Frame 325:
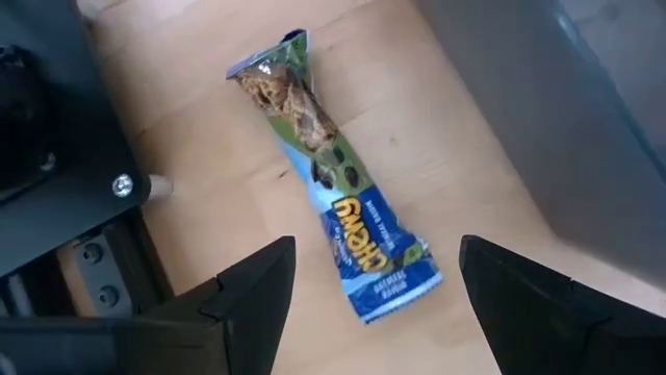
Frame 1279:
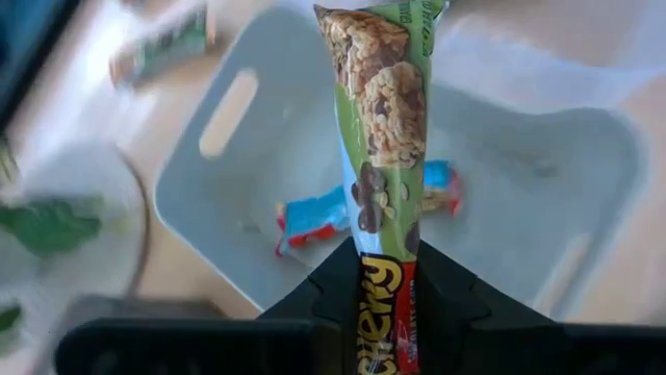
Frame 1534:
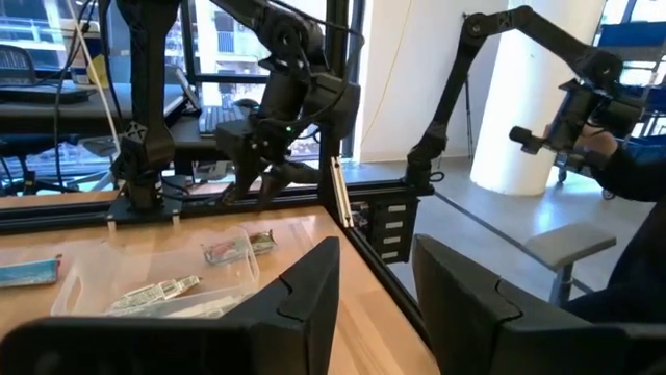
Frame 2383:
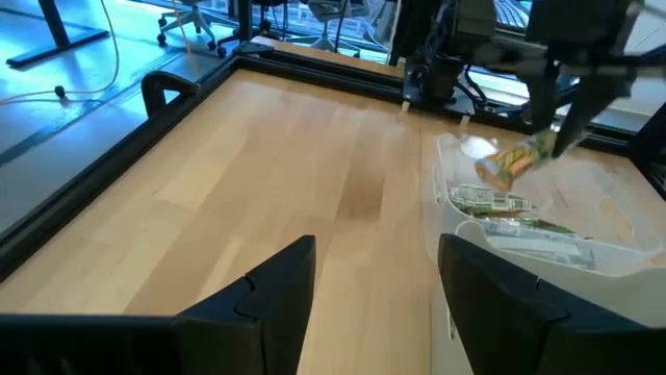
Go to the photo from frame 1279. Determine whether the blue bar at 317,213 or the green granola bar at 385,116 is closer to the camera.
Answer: The green granola bar
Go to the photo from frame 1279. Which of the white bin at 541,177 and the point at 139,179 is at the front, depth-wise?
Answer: The white bin at 541,177
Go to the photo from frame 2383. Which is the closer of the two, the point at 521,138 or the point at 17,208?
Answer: The point at 521,138
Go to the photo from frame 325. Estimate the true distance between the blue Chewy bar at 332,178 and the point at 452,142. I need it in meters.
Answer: 0.060 m
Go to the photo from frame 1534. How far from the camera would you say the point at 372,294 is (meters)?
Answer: 0.491 m
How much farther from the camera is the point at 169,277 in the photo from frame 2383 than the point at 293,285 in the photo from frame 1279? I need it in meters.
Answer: 0.097 m
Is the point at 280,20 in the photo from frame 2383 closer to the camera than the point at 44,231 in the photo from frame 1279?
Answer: No
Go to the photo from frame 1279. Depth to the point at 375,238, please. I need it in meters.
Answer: 0.076 m
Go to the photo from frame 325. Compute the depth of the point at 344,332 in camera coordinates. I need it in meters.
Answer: 0.157 m
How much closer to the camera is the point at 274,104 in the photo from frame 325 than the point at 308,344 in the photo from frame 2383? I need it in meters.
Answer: 0.130 m
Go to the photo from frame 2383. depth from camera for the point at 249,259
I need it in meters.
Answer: 0.316 m
